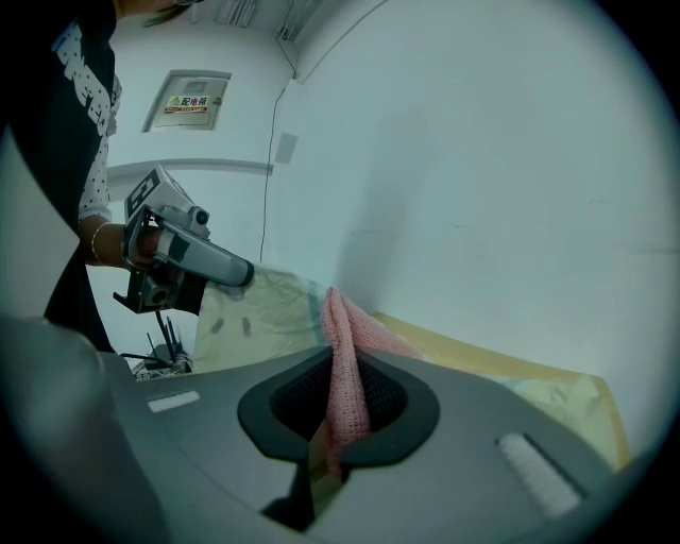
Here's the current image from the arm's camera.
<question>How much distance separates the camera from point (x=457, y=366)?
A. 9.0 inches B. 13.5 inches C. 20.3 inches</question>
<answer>A</answer>
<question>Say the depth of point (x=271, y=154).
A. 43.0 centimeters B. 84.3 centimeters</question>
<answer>B</answer>
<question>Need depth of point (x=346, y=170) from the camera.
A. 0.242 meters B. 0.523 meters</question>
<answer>B</answer>
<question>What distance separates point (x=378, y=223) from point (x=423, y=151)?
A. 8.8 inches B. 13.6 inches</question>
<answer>A</answer>
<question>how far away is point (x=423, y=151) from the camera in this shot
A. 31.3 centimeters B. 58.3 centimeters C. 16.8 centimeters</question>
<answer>A</answer>
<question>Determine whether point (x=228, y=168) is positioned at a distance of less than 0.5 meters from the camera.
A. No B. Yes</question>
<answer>A</answer>
